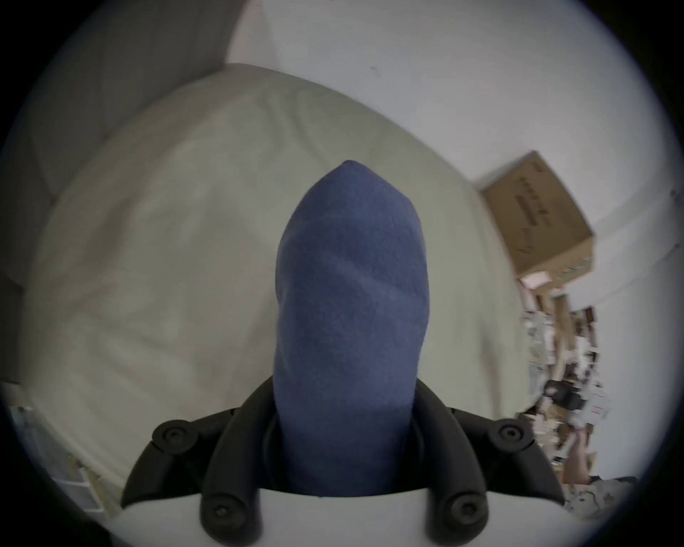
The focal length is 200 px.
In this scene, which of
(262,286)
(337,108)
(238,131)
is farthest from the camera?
(337,108)

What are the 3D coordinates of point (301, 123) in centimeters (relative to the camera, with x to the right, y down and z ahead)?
(-9.8, -36.2, 39.2)

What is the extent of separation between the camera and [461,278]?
1.435ft

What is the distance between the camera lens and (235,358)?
0.179 m

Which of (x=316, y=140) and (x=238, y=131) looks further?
(x=316, y=140)

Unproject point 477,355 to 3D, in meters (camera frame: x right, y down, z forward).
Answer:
(0.300, 0.180, 0.364)

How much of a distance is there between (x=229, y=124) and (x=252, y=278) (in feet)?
1.092

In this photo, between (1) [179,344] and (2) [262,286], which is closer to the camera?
(1) [179,344]

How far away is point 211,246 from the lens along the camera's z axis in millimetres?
208

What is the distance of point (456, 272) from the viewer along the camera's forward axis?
0.433 meters

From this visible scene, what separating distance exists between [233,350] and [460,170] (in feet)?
4.152

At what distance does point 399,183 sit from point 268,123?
0.344m

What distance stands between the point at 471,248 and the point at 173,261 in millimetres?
704

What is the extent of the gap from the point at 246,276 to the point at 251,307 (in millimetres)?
36

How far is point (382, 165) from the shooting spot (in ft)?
1.539

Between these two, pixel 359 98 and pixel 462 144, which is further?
pixel 462 144

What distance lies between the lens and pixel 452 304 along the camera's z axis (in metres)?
0.378

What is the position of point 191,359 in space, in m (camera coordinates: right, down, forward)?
(-0.153, 0.086, 0.156)

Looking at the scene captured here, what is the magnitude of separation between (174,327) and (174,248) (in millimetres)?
92

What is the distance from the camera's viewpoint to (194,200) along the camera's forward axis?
21.3 cm

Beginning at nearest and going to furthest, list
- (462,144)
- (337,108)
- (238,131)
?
1. (238,131)
2. (337,108)
3. (462,144)

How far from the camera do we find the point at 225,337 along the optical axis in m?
0.183

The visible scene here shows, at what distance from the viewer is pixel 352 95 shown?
0.637 metres
